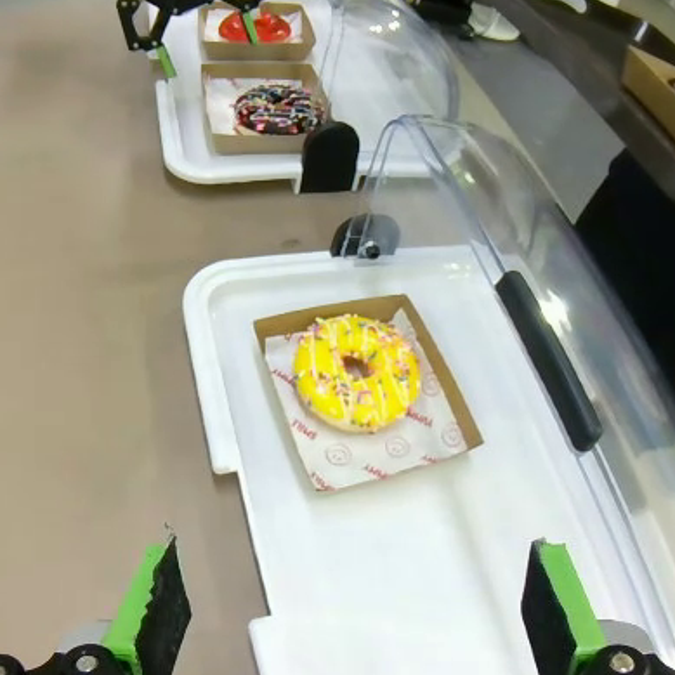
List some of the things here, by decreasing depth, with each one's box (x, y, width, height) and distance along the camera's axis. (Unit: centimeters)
red frosted donut: [219, 12, 73, 31], 70.4 cm
cardboard food box: [198, 2, 118, 59], 67.7 cm
cardboard food box: [201, 61, 129, 93], 66.1 cm
chocolate sprinkle donut: [234, 83, 89, 52], 59.8 cm
cardboard food box: [253, 295, 229, 196], 46.0 cm
yellow frosted donut: [293, 314, 127, 118], 45.0 cm

